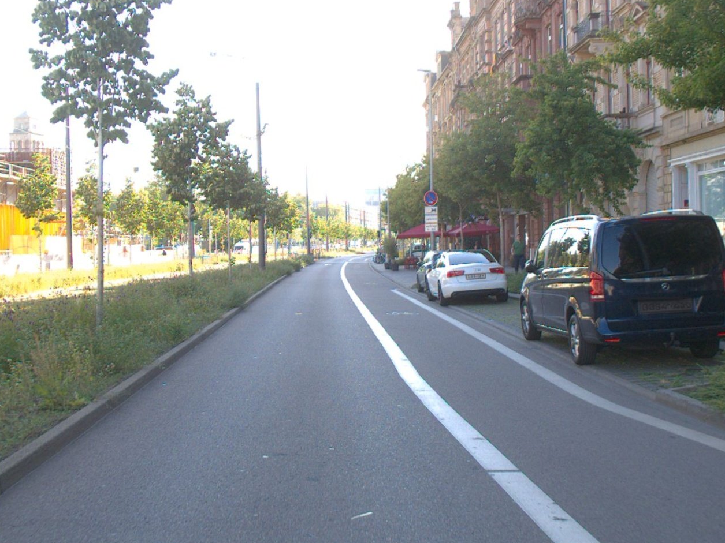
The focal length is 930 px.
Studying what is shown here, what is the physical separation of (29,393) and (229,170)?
994 inches

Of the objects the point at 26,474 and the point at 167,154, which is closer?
the point at 26,474

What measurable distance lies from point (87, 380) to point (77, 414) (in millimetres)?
1516

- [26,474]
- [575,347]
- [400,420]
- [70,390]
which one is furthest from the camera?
[575,347]

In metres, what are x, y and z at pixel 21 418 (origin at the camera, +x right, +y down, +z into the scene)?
(-2.73, 1.12, 7.42)

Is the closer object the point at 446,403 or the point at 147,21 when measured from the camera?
the point at 446,403

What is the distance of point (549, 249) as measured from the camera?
1432 centimetres

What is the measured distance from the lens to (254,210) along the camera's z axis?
43325 mm

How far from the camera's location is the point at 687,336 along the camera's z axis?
12646 millimetres

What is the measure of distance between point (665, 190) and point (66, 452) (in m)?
27.3

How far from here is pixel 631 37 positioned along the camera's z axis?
1420 cm

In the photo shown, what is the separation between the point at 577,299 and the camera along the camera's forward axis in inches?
505

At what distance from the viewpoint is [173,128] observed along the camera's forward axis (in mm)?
23361

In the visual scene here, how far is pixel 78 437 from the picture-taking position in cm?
719

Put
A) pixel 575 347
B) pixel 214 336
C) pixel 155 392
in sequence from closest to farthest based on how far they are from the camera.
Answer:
pixel 155 392 → pixel 575 347 → pixel 214 336

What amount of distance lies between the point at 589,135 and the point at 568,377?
14.6 m

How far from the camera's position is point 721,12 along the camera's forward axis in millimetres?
12836

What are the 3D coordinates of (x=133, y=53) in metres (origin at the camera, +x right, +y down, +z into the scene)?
(-3.65, -3.31, 14.68)

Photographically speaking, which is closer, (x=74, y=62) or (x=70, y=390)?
(x=70, y=390)

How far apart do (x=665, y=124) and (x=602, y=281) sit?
67.9ft

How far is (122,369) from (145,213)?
5493cm

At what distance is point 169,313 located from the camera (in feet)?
49.1

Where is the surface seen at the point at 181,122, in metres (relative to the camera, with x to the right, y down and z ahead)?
(-4.57, -3.58, 23.30)
